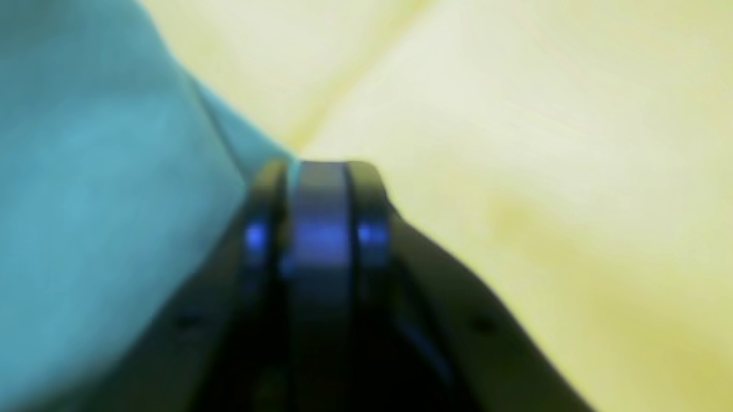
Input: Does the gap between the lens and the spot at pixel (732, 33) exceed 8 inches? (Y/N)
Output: N
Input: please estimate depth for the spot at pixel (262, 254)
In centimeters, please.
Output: 9.4
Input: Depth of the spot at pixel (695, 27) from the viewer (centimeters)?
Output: 14.3
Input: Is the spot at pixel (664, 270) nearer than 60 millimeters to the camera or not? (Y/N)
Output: N
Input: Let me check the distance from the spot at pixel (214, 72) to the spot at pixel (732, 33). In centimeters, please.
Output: 9.6
